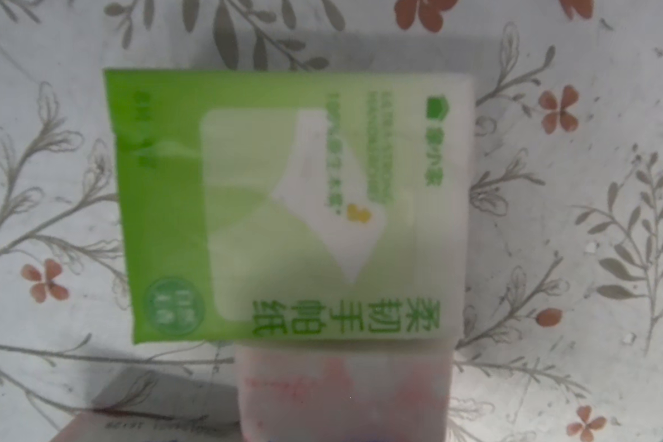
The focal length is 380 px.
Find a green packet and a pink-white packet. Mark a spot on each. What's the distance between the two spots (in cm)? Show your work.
Green packet: pixel (296, 181), depth ≈ 7.4 cm
Pink-white packet: pixel (345, 414), depth ≈ 8.4 cm
Gap across the image ≈ 4.8 cm
Depth gap = 8.4 − 7.4 = 1.0 cm
Straight-line distance = √(gap across the image² + depth gap²) = √(4.8² + 1.0²) = 4.9 cm
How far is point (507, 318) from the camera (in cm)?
11.4
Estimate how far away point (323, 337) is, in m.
0.08
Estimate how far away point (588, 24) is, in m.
0.10
